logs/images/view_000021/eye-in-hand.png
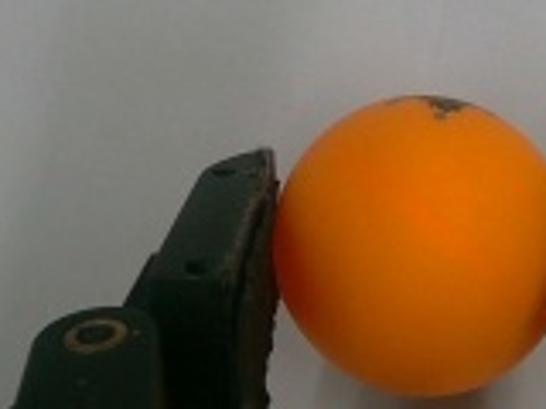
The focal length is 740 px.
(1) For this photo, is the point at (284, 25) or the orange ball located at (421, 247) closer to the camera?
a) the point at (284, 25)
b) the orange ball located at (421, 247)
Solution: b
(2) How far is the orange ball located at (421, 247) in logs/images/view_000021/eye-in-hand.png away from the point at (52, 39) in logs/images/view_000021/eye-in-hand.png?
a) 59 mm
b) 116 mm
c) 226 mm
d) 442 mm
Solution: b
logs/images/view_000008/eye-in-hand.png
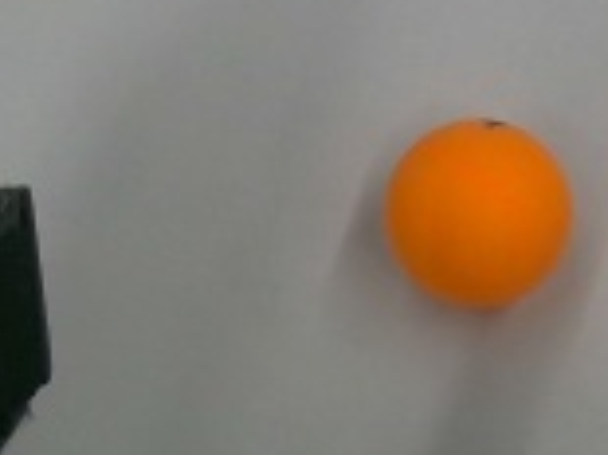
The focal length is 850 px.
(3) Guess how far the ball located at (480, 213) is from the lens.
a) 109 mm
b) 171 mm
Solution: b
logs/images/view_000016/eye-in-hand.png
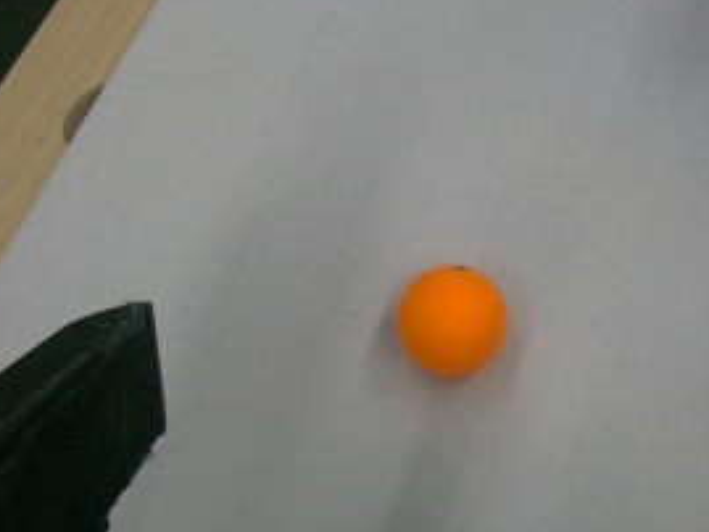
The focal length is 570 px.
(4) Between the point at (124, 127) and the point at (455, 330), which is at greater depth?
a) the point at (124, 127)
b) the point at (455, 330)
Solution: a
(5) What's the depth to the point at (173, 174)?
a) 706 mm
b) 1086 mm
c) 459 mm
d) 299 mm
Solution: d
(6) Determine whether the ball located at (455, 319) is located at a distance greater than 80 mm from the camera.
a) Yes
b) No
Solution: a
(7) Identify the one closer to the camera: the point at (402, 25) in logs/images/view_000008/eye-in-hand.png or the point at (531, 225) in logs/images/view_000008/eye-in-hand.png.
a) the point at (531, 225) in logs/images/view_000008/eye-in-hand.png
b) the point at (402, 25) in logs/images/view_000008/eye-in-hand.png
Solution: a
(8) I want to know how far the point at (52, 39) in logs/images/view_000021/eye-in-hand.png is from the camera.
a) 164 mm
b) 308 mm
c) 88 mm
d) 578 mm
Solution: a
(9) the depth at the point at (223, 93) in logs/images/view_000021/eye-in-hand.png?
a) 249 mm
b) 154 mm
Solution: b
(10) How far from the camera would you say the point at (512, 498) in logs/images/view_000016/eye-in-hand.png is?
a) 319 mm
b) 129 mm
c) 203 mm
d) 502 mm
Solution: c
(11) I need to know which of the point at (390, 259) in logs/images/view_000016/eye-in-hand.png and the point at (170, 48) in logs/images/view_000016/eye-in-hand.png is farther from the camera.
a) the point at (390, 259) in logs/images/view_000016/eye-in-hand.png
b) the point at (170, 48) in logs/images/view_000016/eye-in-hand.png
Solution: b
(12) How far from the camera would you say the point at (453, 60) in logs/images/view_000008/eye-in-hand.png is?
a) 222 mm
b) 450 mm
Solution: a
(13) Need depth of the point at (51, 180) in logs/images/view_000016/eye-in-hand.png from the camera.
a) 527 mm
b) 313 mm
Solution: b
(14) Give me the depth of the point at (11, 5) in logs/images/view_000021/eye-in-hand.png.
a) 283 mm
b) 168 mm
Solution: b
